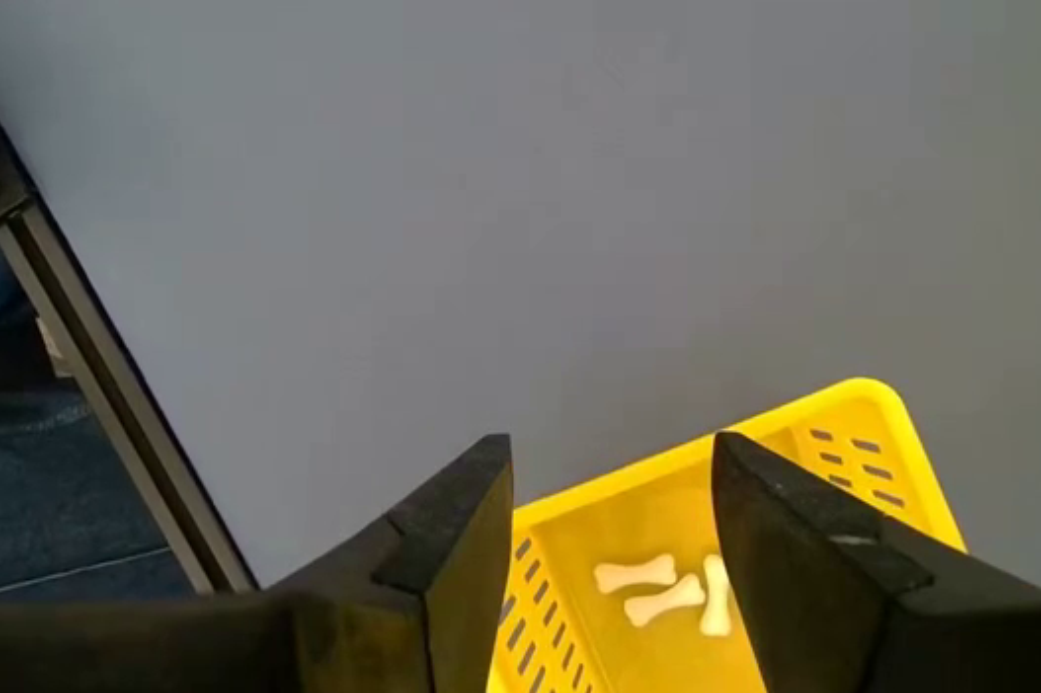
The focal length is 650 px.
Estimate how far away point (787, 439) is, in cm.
19.7
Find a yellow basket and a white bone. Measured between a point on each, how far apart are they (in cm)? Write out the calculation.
Yellow basket: at (585, 662), depth ≈ 20.4 cm
White bone: at (686, 595), depth ≈ 20.0 cm
Offset across the image ≈ 3.9 cm
Depth offset = 20.4 - 20.0 = 0.4 cm
Distance = √(offset across the image² + depth offset²) = √(3.9² + 0.4²) = 3.9 cm
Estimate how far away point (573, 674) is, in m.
0.192
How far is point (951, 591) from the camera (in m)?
0.058
